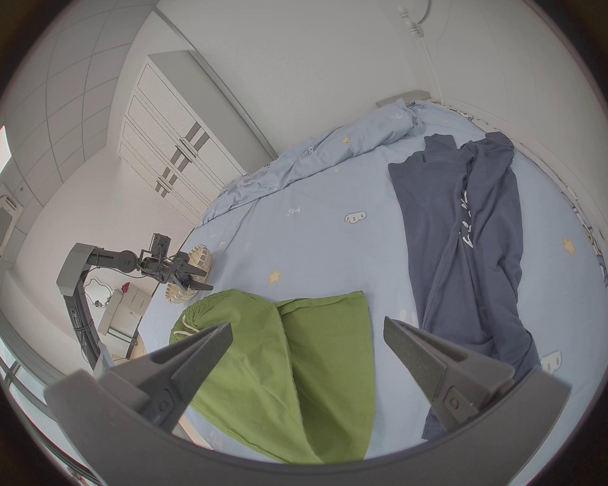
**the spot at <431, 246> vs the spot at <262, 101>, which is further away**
spot at <262, 101>

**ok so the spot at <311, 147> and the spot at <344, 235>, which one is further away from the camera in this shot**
spot at <311, 147>

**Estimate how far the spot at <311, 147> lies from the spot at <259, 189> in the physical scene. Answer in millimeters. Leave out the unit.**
336

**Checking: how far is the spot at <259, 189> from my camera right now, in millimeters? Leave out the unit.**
815

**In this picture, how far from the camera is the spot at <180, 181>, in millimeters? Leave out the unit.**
1557

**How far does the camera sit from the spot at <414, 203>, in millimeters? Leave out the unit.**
288

